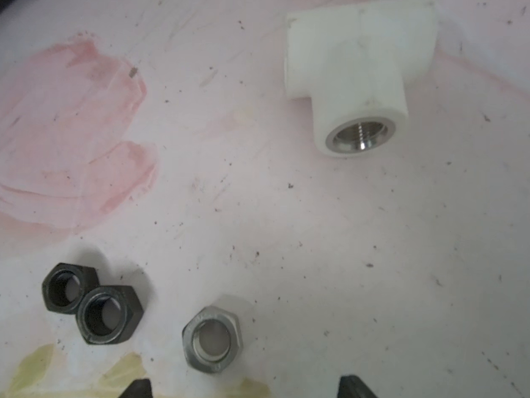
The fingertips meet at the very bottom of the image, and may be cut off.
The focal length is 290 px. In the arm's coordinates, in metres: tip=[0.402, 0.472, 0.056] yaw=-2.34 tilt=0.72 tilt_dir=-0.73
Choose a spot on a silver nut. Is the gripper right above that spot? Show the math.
Silver nut: pixel (212, 340)
Spot straight below the gripper: (246, 374)
Gap right in the image ≈ -0.015 m
Gap up in the image ≈ 0.013 m
Image right, in the arm's axes = (cos(yaw), sin(yaw)) = (cos(-2.34), sin(-2.34)) = (-0.696, -0.718)
Image up, in the arm's axes = (-sin(yaw), cos(yaw)) = (0.718, -0.696)
Move = gap right × image right + gap up × image up = -0.015 × (-0.696, -0.718) + 0.013 × (0.718, -0.696) = (0.020, 0.002) m
Goal = tip + move = (0.402, 0.472) + (0.020, 0.002) = (0.422, 0.474) m
Distance to move = √(0.020² + 0.002²) = 0.02010 m
Lined up (within 0.02 m)? 0.02010 ≥ 0.02, so no
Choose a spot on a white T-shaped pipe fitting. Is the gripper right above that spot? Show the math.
White T-shaped pipe fitting: pixel (358, 68)
Spot straight below the gripper: (246, 374)
Gap right in the image ≈ 0.049 m
Gap up in the image ≈ 0.119 m
Image right, in the arm's axes = (cos(yaw), sin(yaw)) = (cos(-2.34), sin(-2.34)) = (-0.696, -0.718)
Image up, in the arm's axes = (-sin(yaw), cos(yaw)) = (0.718, -0.696)
Move = gap right × image right + gap up × image up = 0.049 × (-0.696, -0.718) + 0.119 × (0.718, -0.696) = (0.051, -0.118) m
Goal = tip + move = (0.402, 0.472) + (0.051, -0.118) = (0.453, 0.354) m
Distance to move = √(0.051² + (-0.118)²) = 0.129 m
Lined up (within 0.02 m)? 0.129 ≥ 0.02, so no
